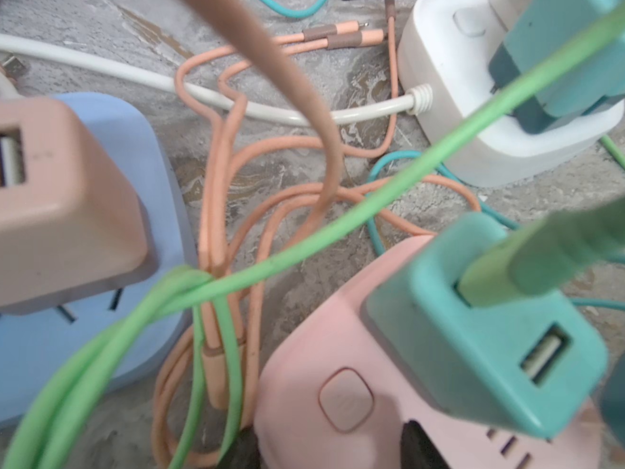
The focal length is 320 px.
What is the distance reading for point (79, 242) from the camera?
0.070m

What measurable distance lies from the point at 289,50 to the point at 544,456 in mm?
198

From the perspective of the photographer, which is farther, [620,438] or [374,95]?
[374,95]

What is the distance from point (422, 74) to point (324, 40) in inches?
2.34

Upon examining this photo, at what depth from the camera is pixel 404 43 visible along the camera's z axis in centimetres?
16.8

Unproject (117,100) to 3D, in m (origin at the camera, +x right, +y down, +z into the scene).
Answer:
(-0.071, -0.045, 0.125)

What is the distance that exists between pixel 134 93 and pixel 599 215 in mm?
182

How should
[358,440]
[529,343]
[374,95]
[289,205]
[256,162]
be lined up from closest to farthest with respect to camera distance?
[529,343]
[358,440]
[289,205]
[256,162]
[374,95]

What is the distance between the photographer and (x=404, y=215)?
0.509ft

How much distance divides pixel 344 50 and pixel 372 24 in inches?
1.05

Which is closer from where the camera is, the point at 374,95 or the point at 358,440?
the point at 358,440

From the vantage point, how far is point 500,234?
0.211 feet

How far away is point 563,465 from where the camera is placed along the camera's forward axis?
92mm

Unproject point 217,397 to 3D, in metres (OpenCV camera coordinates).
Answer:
(-0.028, 0.045, 0.094)

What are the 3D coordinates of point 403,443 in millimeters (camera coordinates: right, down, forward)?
(26, 55, 84)

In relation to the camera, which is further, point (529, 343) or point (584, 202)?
point (584, 202)

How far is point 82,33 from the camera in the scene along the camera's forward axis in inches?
6.72

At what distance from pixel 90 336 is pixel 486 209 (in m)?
0.172

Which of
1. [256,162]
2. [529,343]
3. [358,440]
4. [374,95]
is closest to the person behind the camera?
[529,343]

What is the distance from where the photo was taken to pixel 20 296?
0.267 feet

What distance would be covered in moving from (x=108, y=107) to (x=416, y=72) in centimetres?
13.5

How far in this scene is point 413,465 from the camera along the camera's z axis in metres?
0.074

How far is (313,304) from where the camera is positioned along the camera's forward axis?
13.6 centimetres
